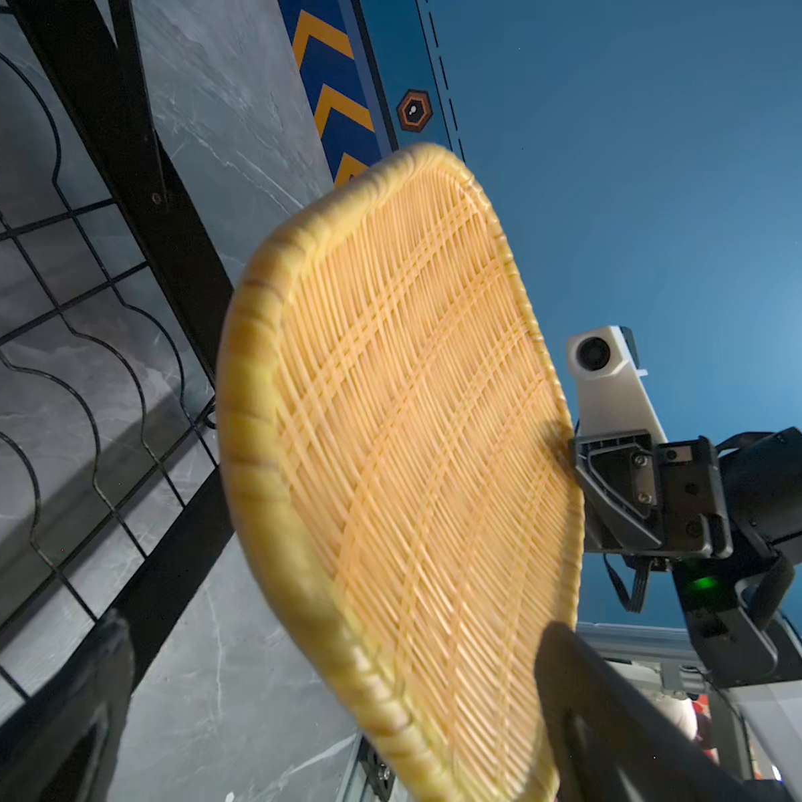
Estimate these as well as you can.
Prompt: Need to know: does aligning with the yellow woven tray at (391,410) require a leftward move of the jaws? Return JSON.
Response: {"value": false}

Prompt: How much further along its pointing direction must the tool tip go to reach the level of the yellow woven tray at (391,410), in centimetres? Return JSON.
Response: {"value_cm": 8.3}

